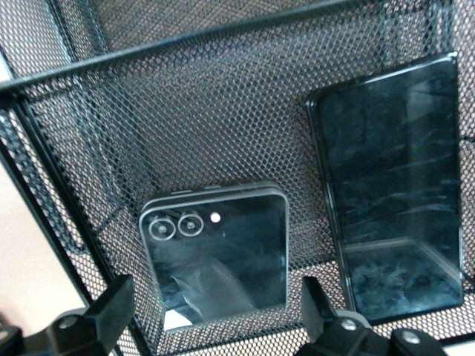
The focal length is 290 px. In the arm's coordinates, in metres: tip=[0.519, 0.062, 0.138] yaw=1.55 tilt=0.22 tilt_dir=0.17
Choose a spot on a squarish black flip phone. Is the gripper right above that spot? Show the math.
Squarish black flip phone: at (215, 256)
Spot straight below the gripper: (220, 279)
Offset right in the picture ≈ -0.002 m
Offset up in the picture ≈ 0.017 m
Picture right, in the arm's axes = (cos(yaw), sin(yaw)) = (cos(1.55), sin(1.55)) = (0.021, 1.000)
Picture up, in the arm's axes = (-sin(yaw), cos(yaw)) = (-1.000, 0.021)
Move = offset right × picture right + offset up × picture up = -0.002 × (0.021, 1.000) + 0.017 × (-1.000, 0.021) = (-0.017, -0.002) m
Goal = tip + move = (0.519, 0.062) + (-0.017, -0.002) = (0.502, 0.060) m
Distance to move = √((-0.017)² + (-0.002)²) = 0.017 m
Lined up (within 0.02 m)? 0.017 < 0.02, so yes
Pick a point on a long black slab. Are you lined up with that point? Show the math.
Long black slab: at (393, 185)
Spot straight below the gripper: (220, 279)
Offset right in the picture ≈ 0.094 m
Offset up in the picture ≈ 0.056 m
Picture right, in the arm's axes = (cos(yaw), sin(yaw)) = (cos(1.55), sin(1.55)) = (0.021, 1.000)
Picture up, in the arm's axes = (-sin(yaw), cos(yaw)) = (-1.000, 0.021)
Move = offset right × picture right + offset up × picture up = 0.094 × (0.021, 1.000) + 0.056 × (-1.000, 0.021) = (-0.054, 0.095) m
Goal = tip + move = (0.519, 0.062) + (-0.054, 0.095) = (0.465, 0.157) m
Distance to move = √((-0.054)² + 0.095²) = 0.109 m
Lined up (within 0.02 m)? 0.109 ≥ 0.02, so no
